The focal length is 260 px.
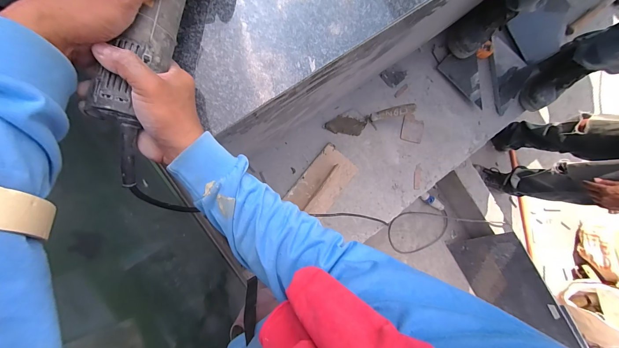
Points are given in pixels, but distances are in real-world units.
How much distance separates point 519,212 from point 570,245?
43.7 cm

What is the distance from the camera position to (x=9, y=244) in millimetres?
159

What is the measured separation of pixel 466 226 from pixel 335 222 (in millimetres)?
1047

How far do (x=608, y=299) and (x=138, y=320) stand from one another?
2.440m

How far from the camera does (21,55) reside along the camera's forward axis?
0.181 metres

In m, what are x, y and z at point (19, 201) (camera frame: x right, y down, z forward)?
(-0.180, 0.017, 0.165)

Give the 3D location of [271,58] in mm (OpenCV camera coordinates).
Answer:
(-49, -150, 343)

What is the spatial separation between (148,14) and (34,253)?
0.730 feet

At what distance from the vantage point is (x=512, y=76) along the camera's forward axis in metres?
0.945

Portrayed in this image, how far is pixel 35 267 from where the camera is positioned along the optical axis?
0.564 feet

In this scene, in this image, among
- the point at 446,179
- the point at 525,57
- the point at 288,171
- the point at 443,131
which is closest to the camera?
the point at 288,171

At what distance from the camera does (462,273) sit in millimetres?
1540

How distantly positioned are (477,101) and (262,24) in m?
0.845

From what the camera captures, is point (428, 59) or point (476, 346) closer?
point (476, 346)

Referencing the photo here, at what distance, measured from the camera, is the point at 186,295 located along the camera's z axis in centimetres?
58.4

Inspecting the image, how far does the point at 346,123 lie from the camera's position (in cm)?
83.1

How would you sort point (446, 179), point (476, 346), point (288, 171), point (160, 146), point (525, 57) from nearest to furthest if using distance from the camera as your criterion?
point (476, 346)
point (160, 146)
point (288, 171)
point (525, 57)
point (446, 179)

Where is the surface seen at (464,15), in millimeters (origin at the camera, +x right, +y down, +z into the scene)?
(494, -503, 841)

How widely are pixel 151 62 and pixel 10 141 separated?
5.10 inches

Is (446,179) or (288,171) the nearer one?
(288,171)

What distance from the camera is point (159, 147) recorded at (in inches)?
10.36

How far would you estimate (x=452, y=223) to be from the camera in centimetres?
153.7
